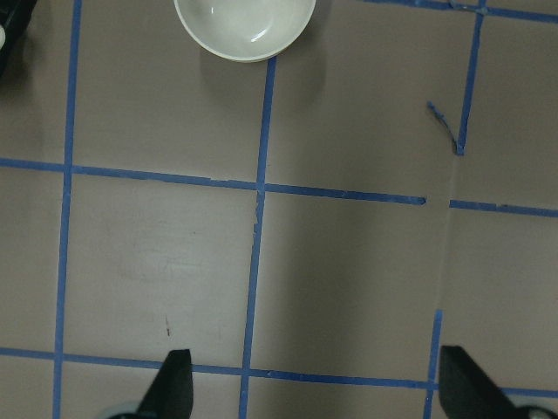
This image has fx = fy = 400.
Prompt: depth of the spot at (357, 274)
No need to be exact.
Response: 520mm.

Prompt: Depth of the spot at (103, 101) from the viewer? No need to be exact.
Response: 498mm.

Prompt: Let me know the depth of the spot at (14, 345). No need to be exact.
Response: 518mm.

Prompt: How far back from the lens is the spot at (117, 189)? No need to be exact.
Response: 506mm.

